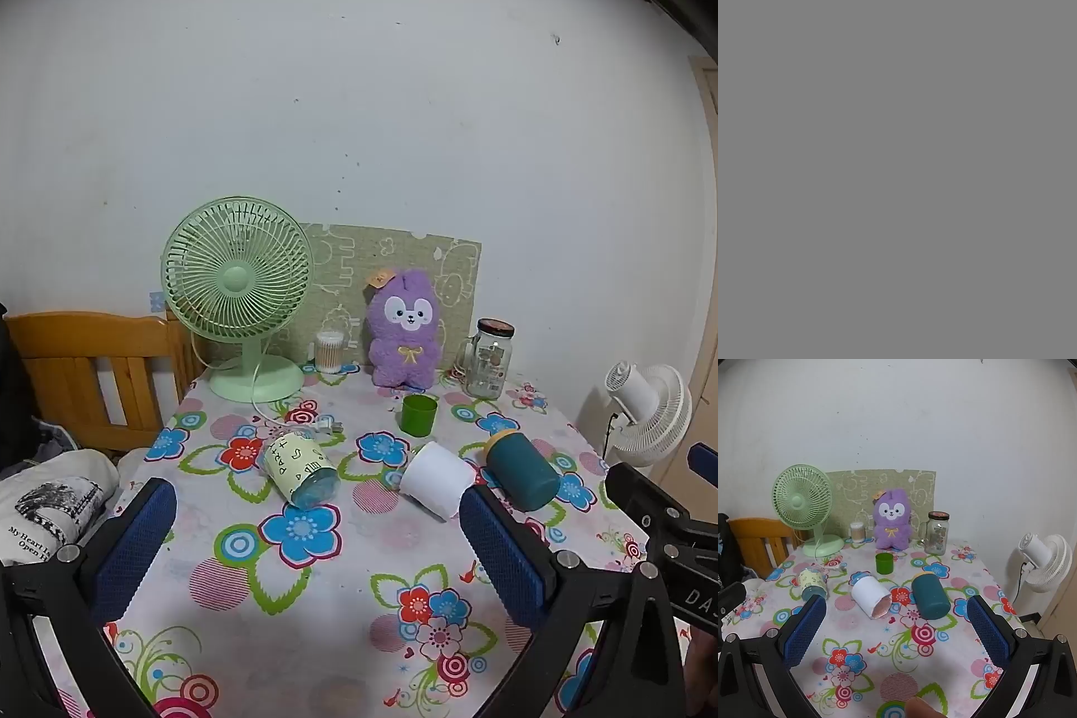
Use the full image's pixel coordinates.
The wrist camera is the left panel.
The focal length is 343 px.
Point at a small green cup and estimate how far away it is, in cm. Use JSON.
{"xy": [418, 414], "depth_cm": 47.1}
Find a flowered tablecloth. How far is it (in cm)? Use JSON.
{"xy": [312, 594], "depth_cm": 26.1}
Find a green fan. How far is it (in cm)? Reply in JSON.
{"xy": [238, 294], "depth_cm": 44.3}
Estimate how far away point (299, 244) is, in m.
0.446
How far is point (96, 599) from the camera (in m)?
0.055
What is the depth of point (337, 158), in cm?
54.0
